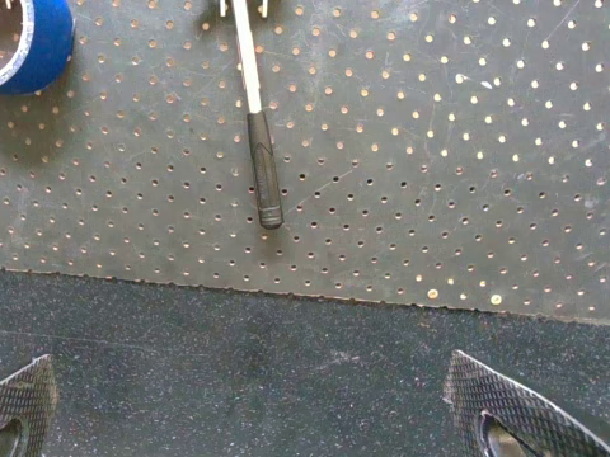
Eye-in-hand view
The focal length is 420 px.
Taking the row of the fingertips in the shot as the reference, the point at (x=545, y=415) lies below it.
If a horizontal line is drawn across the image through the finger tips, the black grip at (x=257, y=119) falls above it.
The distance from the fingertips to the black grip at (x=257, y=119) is 233 mm.
